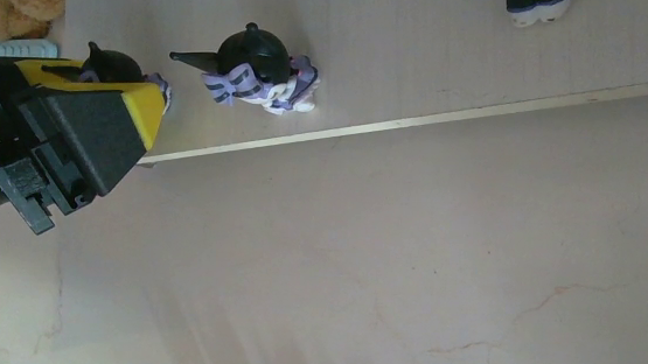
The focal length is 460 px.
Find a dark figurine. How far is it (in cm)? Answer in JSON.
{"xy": [251, 69], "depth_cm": 19.8}
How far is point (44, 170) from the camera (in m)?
0.228
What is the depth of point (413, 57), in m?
0.210
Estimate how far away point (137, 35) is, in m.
0.319
